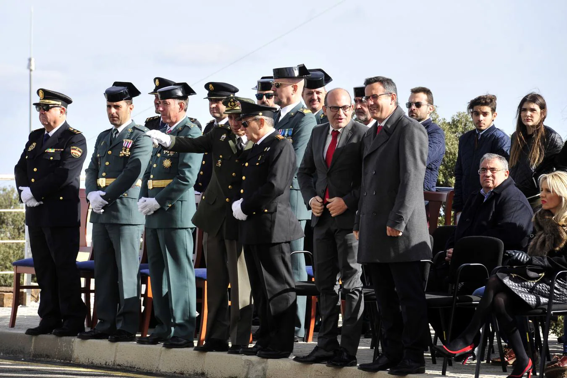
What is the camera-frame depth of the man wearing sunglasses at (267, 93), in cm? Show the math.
Edges: (262, 76), (267, 106)
Actual span across the line of sight ≈ 28.9 cm
Apparent span = √((267 - 262)² + (106 - 76)²) = 30 px
Focal length ≈ 1810 px
Depth = focal length · actual span / apparent span = 1810 · 28.9 / 30 = 1743.6 cm
